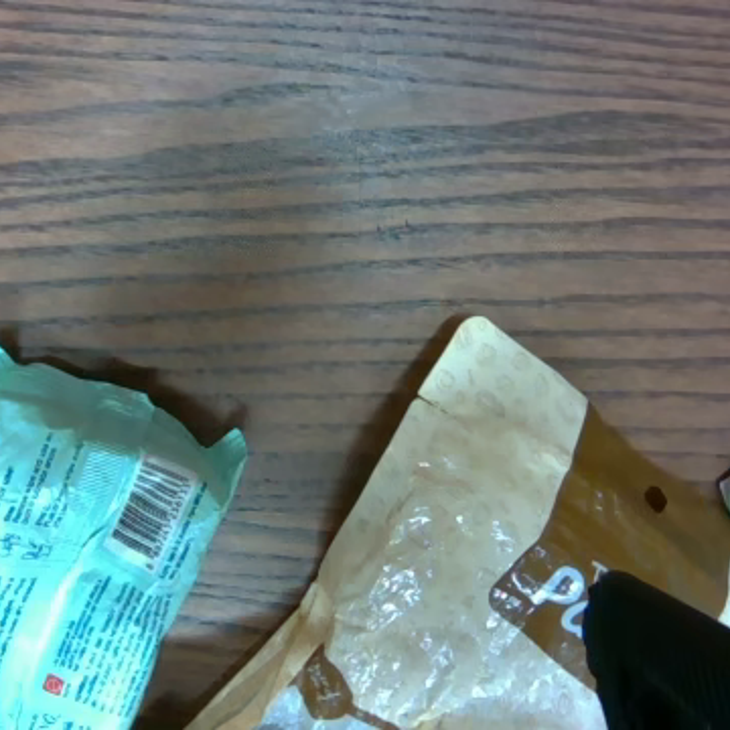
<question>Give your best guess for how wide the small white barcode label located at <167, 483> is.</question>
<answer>~1.4 centimetres</answer>
